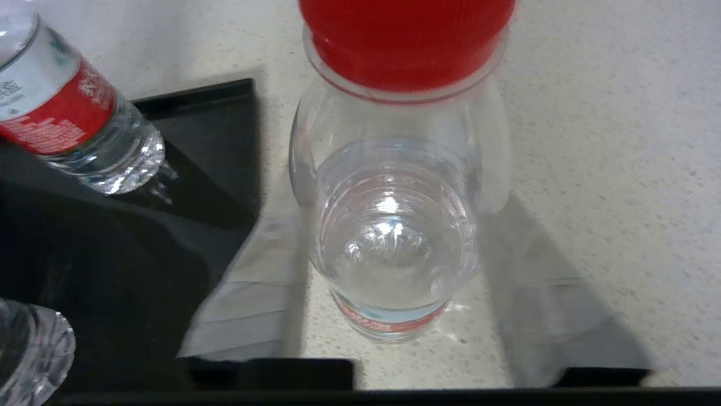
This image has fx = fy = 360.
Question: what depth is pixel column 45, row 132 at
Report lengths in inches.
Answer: 8.0 inches.

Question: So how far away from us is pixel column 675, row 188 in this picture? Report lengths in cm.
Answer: 22.7 centimeters.

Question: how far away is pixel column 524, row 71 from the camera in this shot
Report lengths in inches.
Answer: 10.9 inches.

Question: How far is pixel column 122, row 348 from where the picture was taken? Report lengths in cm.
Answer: 22.6 centimeters.

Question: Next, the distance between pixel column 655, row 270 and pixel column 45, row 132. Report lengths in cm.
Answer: 35.8 centimeters.

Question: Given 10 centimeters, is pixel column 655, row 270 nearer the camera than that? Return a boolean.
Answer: False

